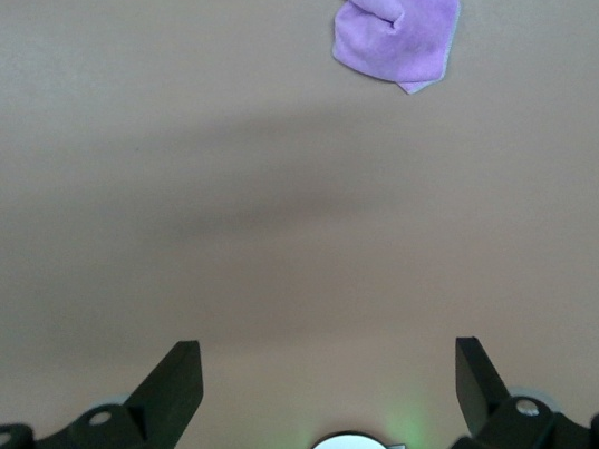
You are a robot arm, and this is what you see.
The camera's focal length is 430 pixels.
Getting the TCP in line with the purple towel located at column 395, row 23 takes 0.05 m to the right and 0.20 m up.
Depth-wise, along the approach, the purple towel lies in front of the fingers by 0.32 m.
